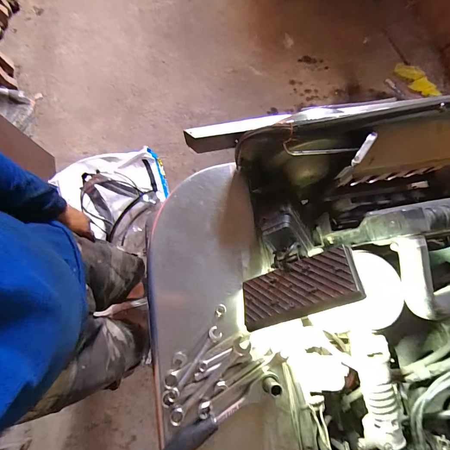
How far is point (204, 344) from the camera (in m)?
0.554
